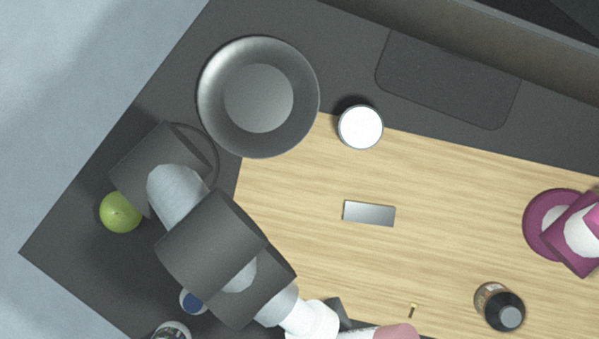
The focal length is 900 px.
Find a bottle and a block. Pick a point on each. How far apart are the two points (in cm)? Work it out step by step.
Bottle: at (499, 306), depth ~ 133.2 cm
Block: at (369, 213), depth ~ 139.8 cm
Gap across the image ~ 23.0 cm
Depth gap = 139.8 - 133.2 = 6.6 cm
Distance = sqrt(gap across the image**2 + depth gap**2) = sqrt(23.0**2 + 6.6**2) = 23.9 cm
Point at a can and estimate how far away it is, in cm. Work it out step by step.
Position in the image: (359, 127)
Opposite edges: (335, 127), (383, 127)
Apparent size = 383 - 335 = 48 px
Physical size ~ 6.8 cm
Distance from the camera = focal length * physical size / apparent size = 900 * 6.8 / 48 = 127.5 cm
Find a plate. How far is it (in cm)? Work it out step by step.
Position in the image: (258, 97)
Opposite edges: (197, 97), (319, 97)
Apparent size = 319 - 197 = 122 px
Physical size ~ 19.0 cm
Distance from the camera = focal length * physical size / apparent size = 900 * 19.0 / 122 = 140.2 cm
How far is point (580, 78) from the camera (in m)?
1.11
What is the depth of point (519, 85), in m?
1.42
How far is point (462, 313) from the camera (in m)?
1.44
